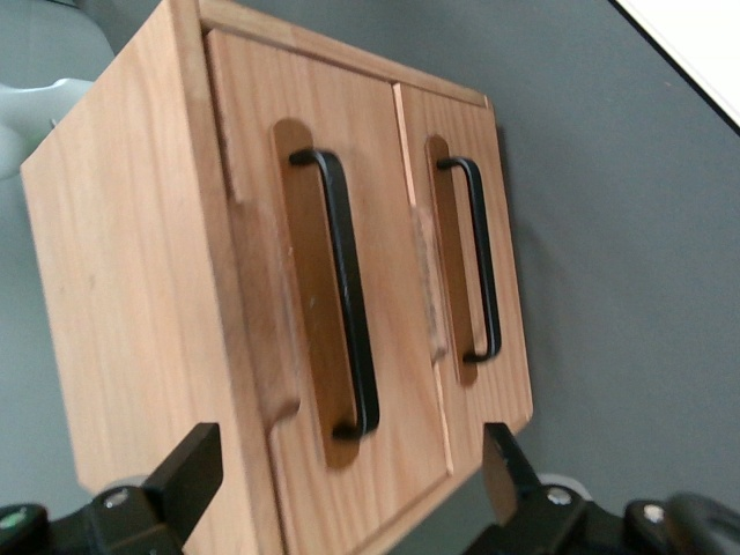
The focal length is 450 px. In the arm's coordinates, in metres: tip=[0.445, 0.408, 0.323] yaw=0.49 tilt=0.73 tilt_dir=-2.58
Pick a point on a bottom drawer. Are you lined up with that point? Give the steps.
Bottom drawer: pixel (509, 289)
Spot straight below the gripper: (611, 283)
Error right in the image: about -0.080 m
Error up in the image: about -0.010 m
Image right, in the arm's axes = (cos(yaw), sin(yaw)) = (cos(0.49), sin(0.49)) = (0.882, 0.471)
Image up, in the arm's axes = (-sin(yaw), cos(yaw)) = (-0.471, 0.882)
Move = error right * image right + error up * image up = -0.080 * (0.882, 0.471) + (-0.010) * (-0.471, 0.882) = (-0.066, -0.046) m
New position = tip + move = (0.445, 0.408) + (-0.066, -0.046) = (0.379, 0.362) m
Distance to move = sqrt((-0.066)^2 + (-0.046)^2) = 0.080 m
Lined up (within 0.02 m)? 0.080 >= 0.02, so no
